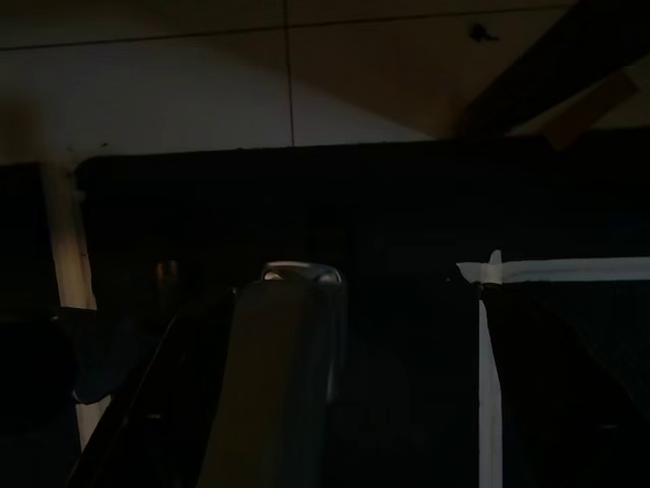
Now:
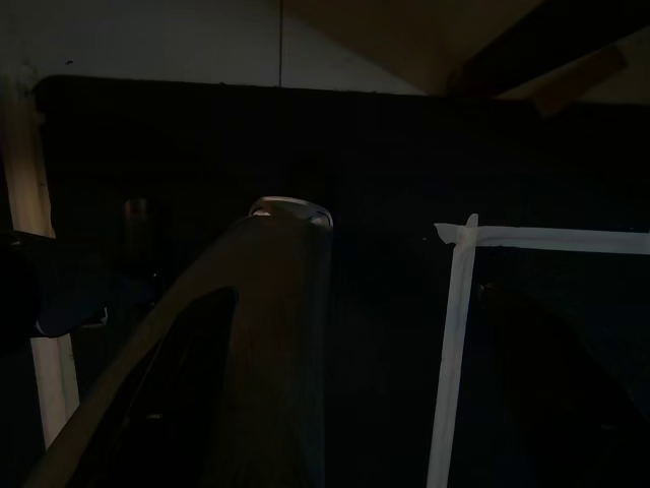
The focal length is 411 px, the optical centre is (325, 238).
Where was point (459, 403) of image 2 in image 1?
[504, 450]
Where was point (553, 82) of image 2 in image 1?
[562, 114]
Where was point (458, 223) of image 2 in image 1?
[481, 261]
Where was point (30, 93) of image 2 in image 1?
[72, 174]
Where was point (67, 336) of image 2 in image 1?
[109, 396]
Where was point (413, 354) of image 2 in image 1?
[449, 399]
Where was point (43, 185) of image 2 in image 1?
[84, 255]
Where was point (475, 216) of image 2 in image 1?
[498, 252]
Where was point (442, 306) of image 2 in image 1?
[474, 347]
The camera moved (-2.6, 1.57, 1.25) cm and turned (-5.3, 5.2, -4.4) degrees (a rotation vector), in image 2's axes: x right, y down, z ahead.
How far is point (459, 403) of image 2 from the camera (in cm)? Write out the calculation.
Match in image 1: (504, 450)
Lens distortion: small
With the camera's turn undone = (504, 450) rotated by (5.3, -5.2, 4.4) degrees = (441, 409)
Disparity in x = 441 - 459 = -18 px
Pixels from centre = 441 - 325 = 116 px
Depth = (focal length × move right - pixels from centre × move ahead) / disparity = (411 × (-2.6) - 116 × 1.25) / (-18) = (-1068.6 - 145) / (-18) = -1213.6 / (-18) = 67.4 cm
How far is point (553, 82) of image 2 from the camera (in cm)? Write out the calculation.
Match in image 1: (562, 114)
Lens distortion: small
With the camera's turn undone = (562, 114) rotated by (5.3, -5.2, 4.4) degrees = (531, 95)
Disparity in x = 531 - 553 = -22 px
Pixels from centre = 531 - 325 = 206 px
Depth = (focal length × move right - pixels from centre × move ahead) / disparity = (411 × (-2.6) - 206 × 1.25) / (-22) = (-1068.6 - 257.5) / (-22) = -1326.1 / (-22) = 60.3 cm
